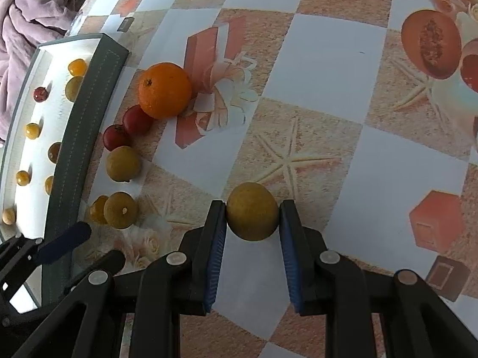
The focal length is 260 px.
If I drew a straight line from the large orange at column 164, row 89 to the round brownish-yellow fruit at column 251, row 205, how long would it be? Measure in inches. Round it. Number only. 4
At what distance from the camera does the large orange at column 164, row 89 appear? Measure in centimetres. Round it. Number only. 16
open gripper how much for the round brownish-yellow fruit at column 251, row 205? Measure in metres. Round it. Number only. 0.02
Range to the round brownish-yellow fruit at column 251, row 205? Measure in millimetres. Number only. 111
